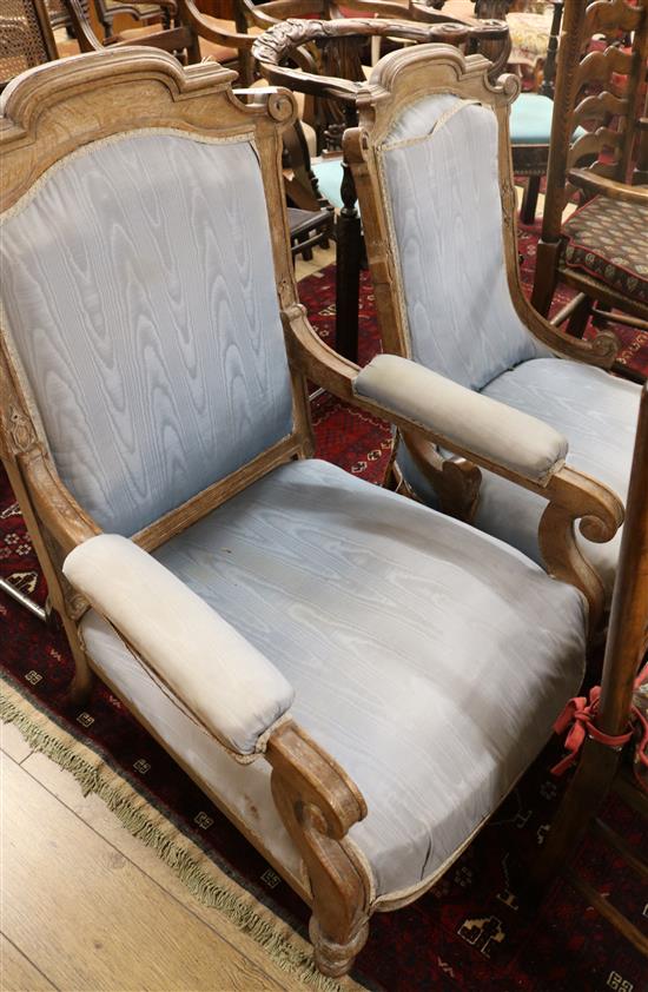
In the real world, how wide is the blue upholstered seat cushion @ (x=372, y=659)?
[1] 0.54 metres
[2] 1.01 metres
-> 1
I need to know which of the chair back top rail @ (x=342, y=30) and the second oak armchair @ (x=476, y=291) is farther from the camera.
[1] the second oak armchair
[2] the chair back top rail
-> 2
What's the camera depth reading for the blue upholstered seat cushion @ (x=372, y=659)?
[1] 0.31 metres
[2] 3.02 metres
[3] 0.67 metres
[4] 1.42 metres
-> 4
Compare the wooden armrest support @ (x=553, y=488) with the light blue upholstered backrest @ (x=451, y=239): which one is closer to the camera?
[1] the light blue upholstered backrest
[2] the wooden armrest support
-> 2
